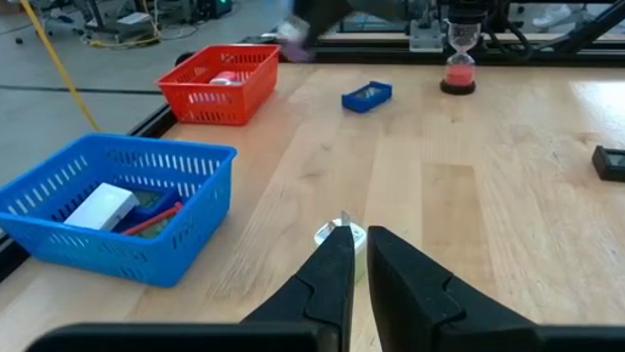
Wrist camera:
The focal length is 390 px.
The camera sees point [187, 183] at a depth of 13 inches.
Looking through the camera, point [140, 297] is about 11 inches away.
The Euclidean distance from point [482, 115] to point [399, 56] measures 8 inches.
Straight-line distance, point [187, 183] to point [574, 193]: 13 inches.
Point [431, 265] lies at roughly 3 inches from the camera.
